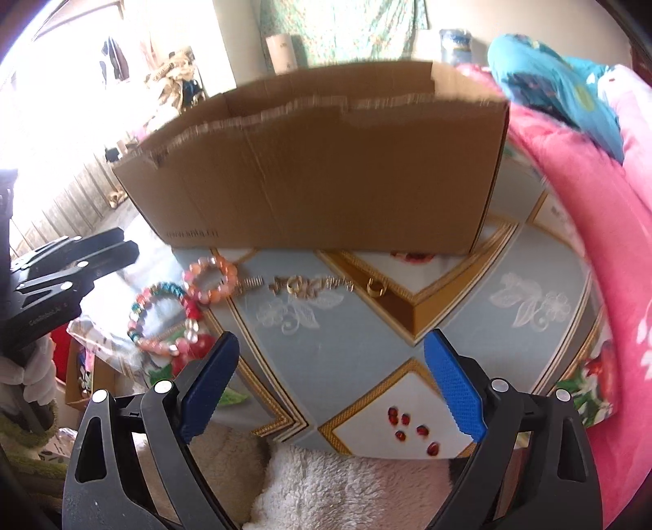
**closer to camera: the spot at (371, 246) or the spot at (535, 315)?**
The spot at (535, 315).

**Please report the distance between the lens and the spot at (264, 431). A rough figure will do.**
Approx. 0.11 m.

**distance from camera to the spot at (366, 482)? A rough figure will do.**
Approx. 0.09 m.

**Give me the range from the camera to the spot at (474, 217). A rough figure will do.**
Approx. 0.13 m.

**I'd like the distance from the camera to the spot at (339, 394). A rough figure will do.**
Approx. 0.12 m.

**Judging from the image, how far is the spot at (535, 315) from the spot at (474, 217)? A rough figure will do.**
Approx. 0.07 m.

